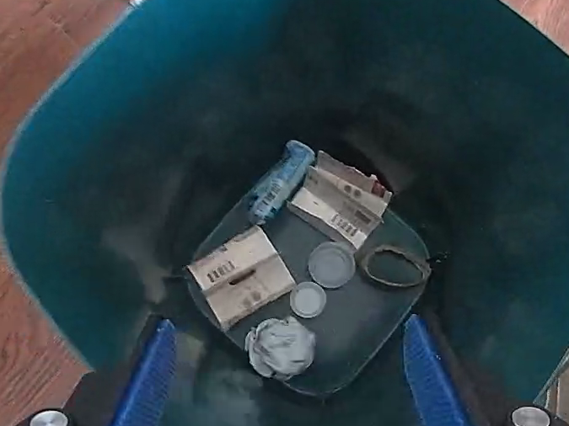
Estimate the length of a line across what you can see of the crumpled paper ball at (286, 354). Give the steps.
Real span ~ 5.2 cm
Endpoints: (262, 322), (300, 373)
Span in the image = sqrt((300 - 262)**2 + (373 - 322)**2) = 64 px
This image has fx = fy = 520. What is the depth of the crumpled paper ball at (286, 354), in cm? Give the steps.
Distance = focal length * real span / span in the image = 520 * 5.2 / 64 = 42.2 cm
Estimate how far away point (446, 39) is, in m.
0.252
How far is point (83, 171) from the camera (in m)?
0.242
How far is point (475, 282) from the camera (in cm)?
34.1
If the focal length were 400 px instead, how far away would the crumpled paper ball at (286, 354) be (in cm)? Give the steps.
Distance = focal length * real span / span in the image = 400 * 5.2 / 64 = 32.5 cm
